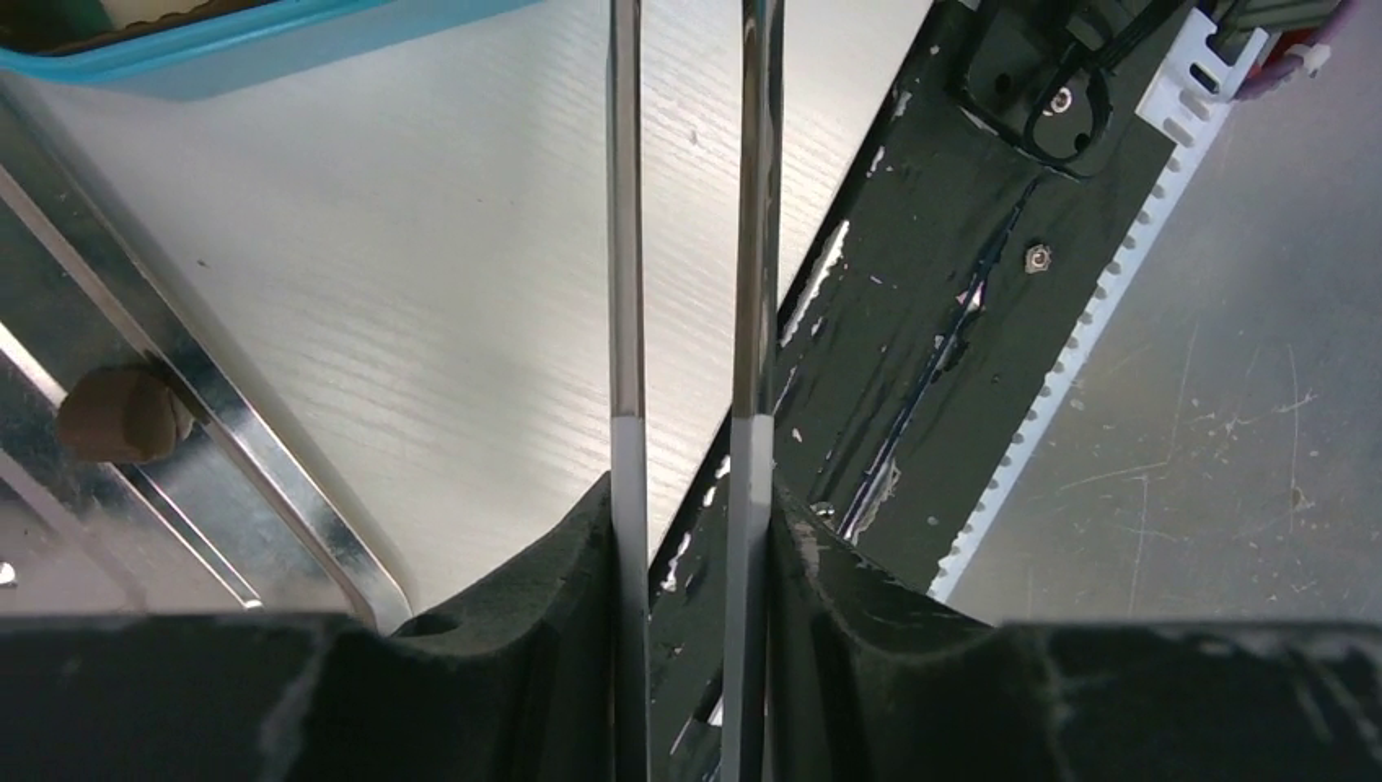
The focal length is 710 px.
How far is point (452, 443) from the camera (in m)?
0.23
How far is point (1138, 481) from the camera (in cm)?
31.7
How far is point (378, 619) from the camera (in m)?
0.23
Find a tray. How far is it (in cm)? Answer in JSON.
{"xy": [245, 442], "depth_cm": 20.0}
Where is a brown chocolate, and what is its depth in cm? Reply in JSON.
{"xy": [118, 412], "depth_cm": 17.5}
